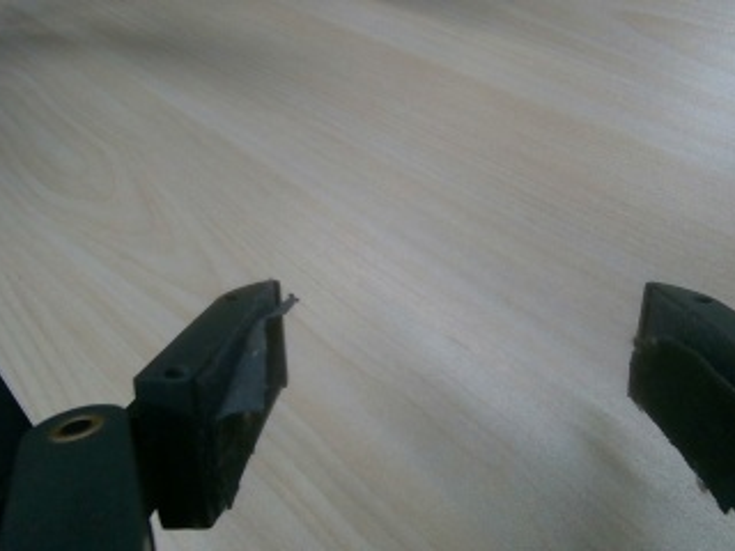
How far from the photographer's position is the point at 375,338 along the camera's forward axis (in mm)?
149

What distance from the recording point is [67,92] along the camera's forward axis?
26.1 cm

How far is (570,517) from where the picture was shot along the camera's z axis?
11.2 cm

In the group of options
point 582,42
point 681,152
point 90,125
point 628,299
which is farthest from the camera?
point 90,125

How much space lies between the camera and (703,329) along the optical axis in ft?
0.238

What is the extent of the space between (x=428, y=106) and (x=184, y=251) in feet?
0.352

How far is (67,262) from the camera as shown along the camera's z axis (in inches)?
7.75

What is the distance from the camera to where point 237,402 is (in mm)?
78

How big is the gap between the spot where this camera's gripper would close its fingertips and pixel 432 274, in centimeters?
4.5

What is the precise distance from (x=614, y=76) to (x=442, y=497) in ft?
0.531

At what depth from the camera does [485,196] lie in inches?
6.56

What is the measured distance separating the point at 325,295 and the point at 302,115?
0.089m

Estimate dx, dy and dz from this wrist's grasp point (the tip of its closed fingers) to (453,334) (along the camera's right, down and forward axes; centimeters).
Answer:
(0.6, 1.0, 3.2)

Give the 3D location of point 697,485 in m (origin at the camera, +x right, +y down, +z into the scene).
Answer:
(0.076, 0.049, 0.108)

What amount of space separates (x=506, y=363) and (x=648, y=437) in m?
0.039

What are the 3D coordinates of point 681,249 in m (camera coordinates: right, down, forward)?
(0.092, -0.008, 0.138)

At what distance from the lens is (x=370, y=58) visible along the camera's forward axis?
0.221 m

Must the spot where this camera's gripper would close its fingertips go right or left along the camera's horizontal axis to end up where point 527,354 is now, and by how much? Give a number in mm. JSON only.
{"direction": "right", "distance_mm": 25}

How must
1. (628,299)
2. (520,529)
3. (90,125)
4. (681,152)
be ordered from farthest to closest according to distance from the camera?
1. (90,125)
2. (681,152)
3. (628,299)
4. (520,529)

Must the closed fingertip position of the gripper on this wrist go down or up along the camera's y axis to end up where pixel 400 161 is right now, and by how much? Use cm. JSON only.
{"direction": "up", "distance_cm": 4.8}

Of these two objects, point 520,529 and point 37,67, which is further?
point 37,67

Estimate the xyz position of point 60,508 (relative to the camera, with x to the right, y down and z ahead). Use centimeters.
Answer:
(-3.0, 2.3, 5.2)

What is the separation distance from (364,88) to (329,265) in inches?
3.48

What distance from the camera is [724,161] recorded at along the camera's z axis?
150 millimetres

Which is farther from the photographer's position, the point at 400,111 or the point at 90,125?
the point at 90,125

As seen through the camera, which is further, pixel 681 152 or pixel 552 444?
pixel 681 152

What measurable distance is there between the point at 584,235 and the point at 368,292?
6.9cm
